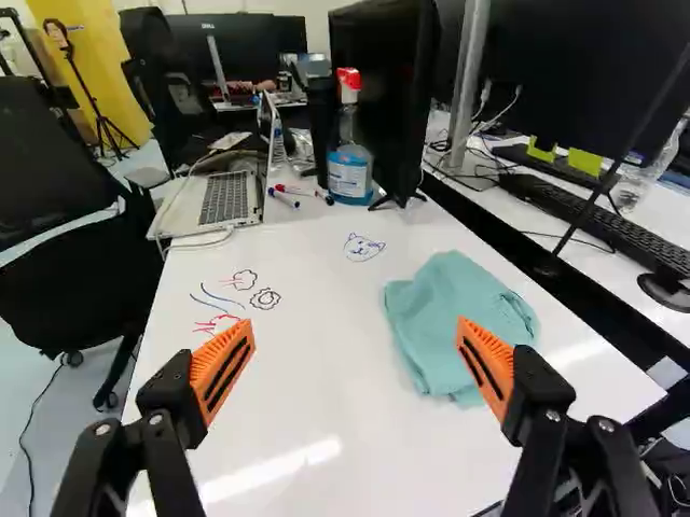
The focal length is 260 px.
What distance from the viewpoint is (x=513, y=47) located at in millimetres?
553

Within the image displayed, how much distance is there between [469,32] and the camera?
1.808 feet

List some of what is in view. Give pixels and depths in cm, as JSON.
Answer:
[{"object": "table", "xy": [322, 399], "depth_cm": 29.3}, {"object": "monitor", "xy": [377, 96], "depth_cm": 51.6}, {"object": "spray bottle", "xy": [349, 151], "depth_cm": 56.9}, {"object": "laptop", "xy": [216, 200], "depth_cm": 62.8}, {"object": "blue face drawing", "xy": [362, 248], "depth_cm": 50.7}, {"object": "keyboard", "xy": [604, 224], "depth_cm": 50.6}]

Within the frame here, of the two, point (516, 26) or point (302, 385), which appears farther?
point (516, 26)

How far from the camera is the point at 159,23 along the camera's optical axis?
0.860 meters

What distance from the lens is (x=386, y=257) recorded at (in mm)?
484

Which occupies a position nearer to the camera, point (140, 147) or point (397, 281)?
point (397, 281)

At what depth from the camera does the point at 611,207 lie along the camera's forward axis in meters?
0.603

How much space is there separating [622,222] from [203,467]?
0.815 meters

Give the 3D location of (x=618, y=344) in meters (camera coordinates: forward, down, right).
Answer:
(0.396, 0.119, 0.416)

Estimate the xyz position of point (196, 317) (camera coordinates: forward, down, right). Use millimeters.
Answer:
(380, 72, -234)

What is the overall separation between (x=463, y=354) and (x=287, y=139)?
2.973 ft

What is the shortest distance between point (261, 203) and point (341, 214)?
0.643ft

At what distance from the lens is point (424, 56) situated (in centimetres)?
38.3

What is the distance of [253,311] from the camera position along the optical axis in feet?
1.273

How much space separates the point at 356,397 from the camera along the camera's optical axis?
0.294 meters

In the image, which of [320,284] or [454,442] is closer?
[454,442]

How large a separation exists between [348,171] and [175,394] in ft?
1.822
